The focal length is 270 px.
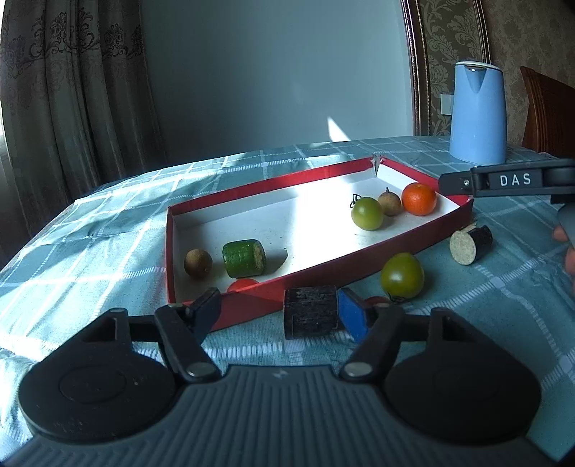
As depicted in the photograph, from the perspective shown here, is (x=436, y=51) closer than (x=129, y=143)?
Yes

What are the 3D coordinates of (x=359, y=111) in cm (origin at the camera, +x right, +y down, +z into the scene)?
(34.9, -51.2, 106.6)

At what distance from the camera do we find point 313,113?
1113mm

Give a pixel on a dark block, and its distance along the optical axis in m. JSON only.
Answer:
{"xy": [310, 316], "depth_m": 0.146}

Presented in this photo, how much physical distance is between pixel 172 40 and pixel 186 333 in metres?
1.431

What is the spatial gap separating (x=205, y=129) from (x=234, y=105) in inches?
7.44

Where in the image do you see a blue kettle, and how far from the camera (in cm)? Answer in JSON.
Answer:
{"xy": [478, 113], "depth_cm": 41.7}

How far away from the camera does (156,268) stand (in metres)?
0.256

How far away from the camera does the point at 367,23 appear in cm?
85.7

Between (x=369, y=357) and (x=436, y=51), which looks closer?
(x=369, y=357)

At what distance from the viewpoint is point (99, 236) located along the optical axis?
345 millimetres

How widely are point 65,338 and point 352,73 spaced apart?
1.231 m

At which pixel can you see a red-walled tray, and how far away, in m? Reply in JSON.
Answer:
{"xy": [288, 180], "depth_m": 0.361}

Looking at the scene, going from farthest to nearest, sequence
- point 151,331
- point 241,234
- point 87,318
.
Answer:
point 241,234 → point 87,318 → point 151,331

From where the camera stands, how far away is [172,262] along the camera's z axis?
22.9cm

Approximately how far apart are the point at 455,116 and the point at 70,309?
2.485 feet

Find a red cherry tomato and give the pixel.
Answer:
(243,285)

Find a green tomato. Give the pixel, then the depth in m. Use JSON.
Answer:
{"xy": [367, 213], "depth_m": 0.266}

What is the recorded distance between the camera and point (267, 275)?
232mm

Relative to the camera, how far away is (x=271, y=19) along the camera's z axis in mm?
928

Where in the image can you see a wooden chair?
[546,108]

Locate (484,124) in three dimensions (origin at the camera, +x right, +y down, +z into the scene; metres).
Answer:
(0.438, -0.221, 0.417)

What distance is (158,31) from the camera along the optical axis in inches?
38.68
